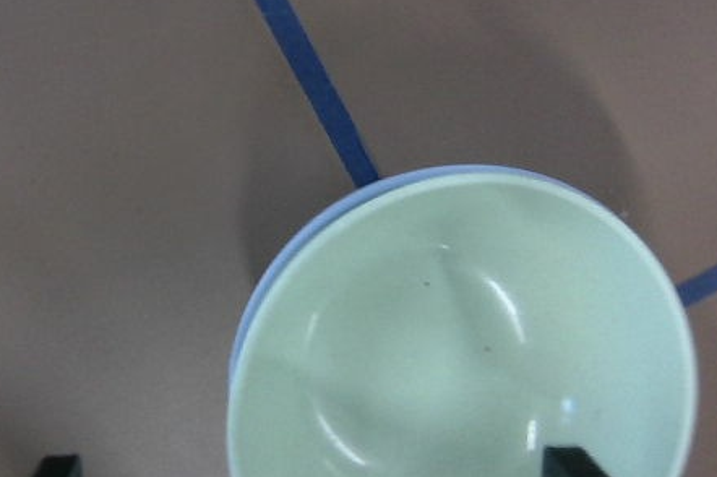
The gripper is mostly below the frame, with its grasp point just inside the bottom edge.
The in-plane displacement between the gripper axis and the green bowl located at (466, 318) amounts to 6.4 cm to the right and 0.3 cm up.
The approach depth from the fingertips to the green bowl located at (466, 318) is about 10.7 cm.
